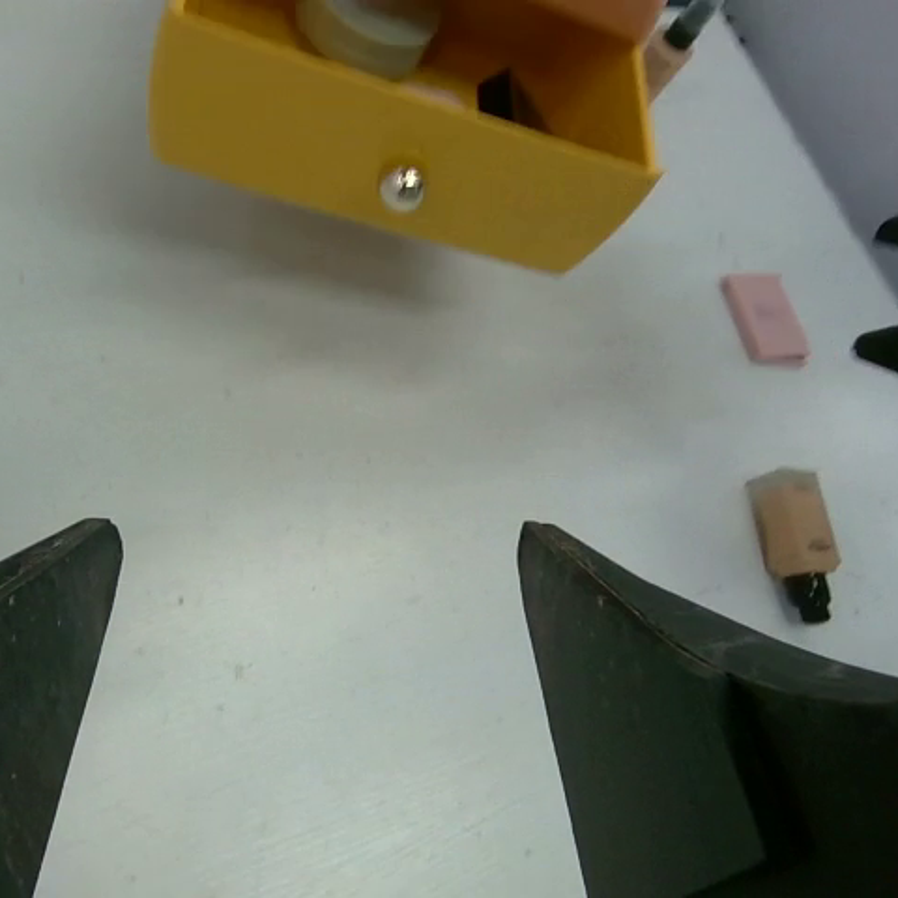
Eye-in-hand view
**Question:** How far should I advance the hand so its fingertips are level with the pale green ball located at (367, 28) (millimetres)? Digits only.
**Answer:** 316

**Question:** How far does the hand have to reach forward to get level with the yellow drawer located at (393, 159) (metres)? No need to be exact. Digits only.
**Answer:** 0.22

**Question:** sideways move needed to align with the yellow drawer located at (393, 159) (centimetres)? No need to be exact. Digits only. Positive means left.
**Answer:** -3

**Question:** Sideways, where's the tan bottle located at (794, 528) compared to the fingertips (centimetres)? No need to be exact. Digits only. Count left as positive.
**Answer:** -30

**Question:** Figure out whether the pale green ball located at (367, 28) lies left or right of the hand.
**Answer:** right

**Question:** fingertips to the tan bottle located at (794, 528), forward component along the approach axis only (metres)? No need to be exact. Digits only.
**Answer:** 0.18

